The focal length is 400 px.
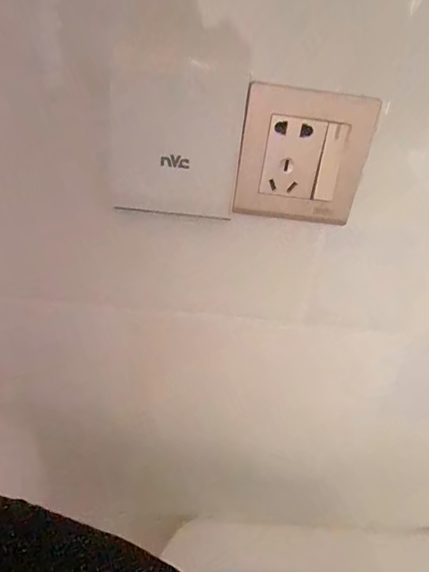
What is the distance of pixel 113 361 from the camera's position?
38.3 cm

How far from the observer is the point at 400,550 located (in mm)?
490

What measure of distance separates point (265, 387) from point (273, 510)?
184 millimetres

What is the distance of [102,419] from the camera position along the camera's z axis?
1.347ft

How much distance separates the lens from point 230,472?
18.48 inches

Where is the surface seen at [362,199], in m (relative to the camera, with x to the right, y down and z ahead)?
(0.108, -0.064, 0.294)

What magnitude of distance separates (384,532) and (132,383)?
374mm

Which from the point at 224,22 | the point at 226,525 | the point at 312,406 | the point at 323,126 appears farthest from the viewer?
the point at 226,525

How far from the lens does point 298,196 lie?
0.936 ft

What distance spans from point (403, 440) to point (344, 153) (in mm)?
354

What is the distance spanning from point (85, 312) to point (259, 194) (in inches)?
7.05

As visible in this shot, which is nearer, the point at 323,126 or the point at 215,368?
the point at 323,126

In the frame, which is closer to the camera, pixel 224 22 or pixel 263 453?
pixel 224 22

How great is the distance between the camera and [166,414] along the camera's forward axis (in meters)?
0.421

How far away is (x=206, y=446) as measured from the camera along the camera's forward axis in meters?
0.450

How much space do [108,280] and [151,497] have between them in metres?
0.288

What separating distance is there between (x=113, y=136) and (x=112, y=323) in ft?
0.617

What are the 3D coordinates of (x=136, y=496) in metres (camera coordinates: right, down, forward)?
(-0.090, 0.242, 0.460)

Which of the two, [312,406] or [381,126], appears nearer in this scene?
[381,126]

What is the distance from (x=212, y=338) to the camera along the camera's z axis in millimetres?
377

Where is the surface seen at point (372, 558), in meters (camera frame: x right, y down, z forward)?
(0.192, 0.332, 0.488)

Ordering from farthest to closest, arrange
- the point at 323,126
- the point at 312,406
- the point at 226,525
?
the point at 226,525 → the point at 312,406 → the point at 323,126

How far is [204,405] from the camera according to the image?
0.422 metres
